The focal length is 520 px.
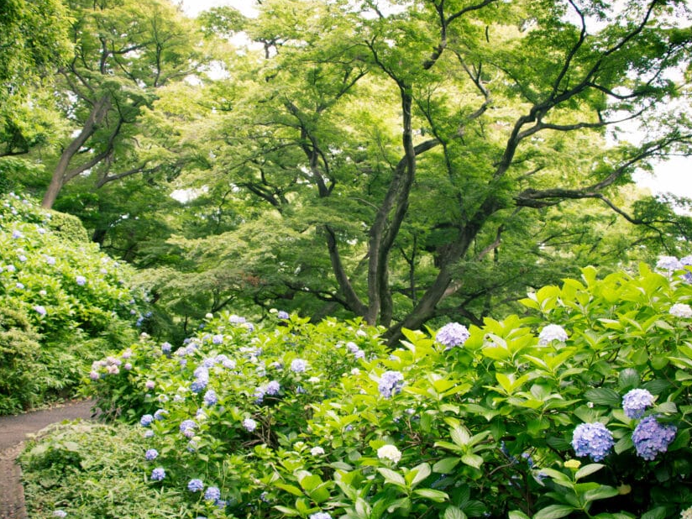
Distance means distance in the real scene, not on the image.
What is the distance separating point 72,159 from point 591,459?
21.1 metres

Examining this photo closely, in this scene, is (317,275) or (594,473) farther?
(317,275)

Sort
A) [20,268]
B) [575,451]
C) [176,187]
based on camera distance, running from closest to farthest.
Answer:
1. [575,451]
2. [20,268]
3. [176,187]

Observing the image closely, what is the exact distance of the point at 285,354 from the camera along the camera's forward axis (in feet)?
12.2

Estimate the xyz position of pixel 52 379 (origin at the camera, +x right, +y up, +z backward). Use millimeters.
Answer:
(-4363, -1779, -7505)

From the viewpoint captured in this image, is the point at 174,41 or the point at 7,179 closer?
the point at 7,179

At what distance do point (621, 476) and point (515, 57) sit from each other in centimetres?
961

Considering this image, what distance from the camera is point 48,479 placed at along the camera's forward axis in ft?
12.8

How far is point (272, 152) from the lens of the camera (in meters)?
12.2

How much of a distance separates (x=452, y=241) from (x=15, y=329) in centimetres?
971

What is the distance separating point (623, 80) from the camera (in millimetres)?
10185

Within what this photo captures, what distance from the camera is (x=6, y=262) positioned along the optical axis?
8.94m

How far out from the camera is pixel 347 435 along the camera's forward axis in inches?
98.5

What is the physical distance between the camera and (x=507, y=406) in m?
1.79

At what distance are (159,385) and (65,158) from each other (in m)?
15.5

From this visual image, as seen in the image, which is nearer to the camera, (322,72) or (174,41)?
(322,72)

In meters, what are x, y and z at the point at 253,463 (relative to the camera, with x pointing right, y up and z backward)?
(-0.55, -1.19, -3.06)

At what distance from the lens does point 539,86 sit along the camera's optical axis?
34.4 ft

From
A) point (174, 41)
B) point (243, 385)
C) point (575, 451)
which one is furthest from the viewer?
point (174, 41)

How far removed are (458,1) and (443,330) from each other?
8943 mm

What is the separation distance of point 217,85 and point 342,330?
37.6 feet

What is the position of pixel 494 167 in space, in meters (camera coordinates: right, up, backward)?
(3.29, 2.06, -11.96)

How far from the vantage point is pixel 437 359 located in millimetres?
2231
